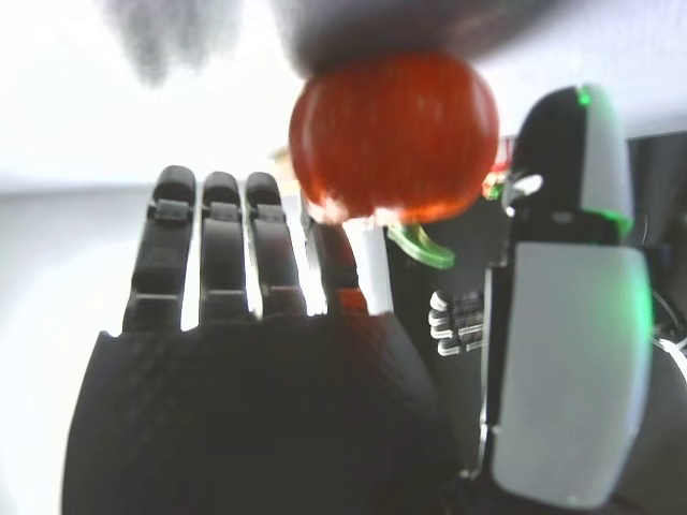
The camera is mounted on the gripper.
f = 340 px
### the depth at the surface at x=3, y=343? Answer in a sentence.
I'd say 0.271m.

